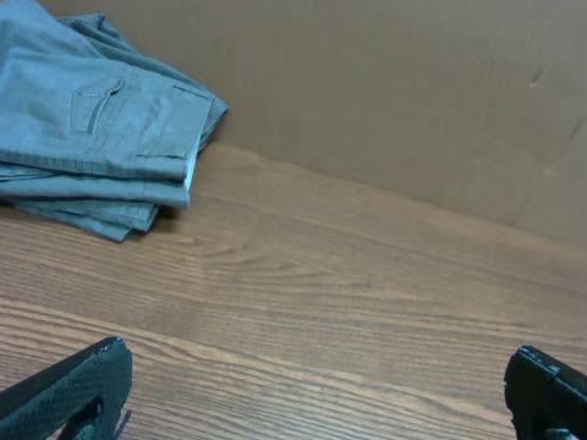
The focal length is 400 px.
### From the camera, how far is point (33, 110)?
Point (33, 110) sits about 15.1 inches away.

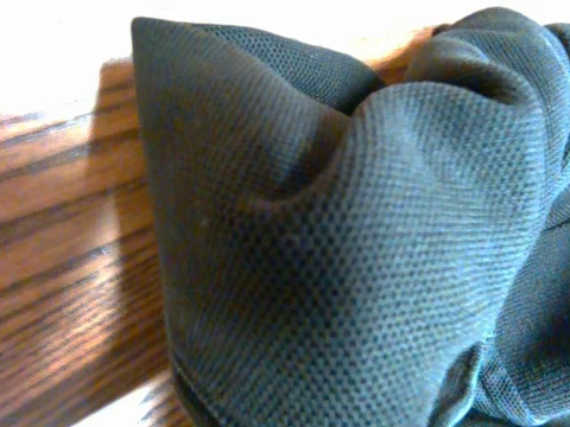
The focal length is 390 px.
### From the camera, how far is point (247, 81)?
Point (247, 81) sits about 2.5 inches away.

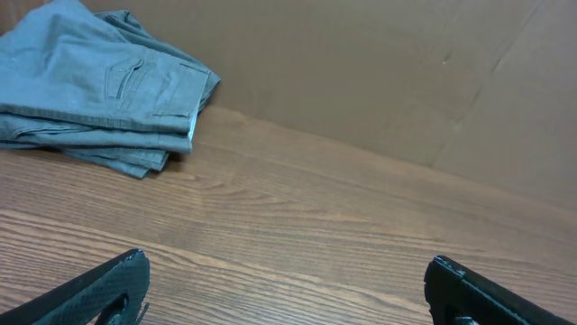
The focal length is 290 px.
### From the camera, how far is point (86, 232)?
Point (86, 232) sits about 10.6 inches away.

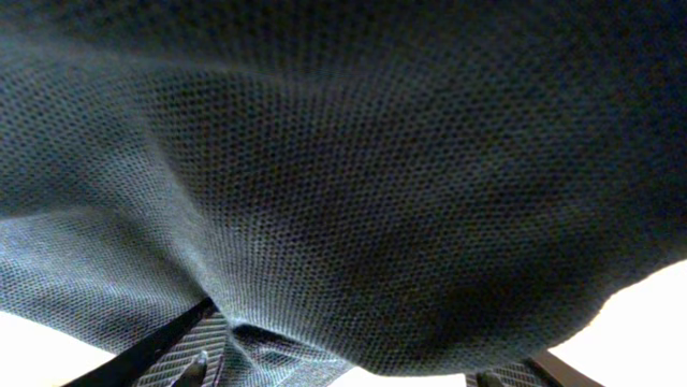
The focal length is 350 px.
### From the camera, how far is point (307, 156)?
Point (307, 156) sits about 2.4 inches away.

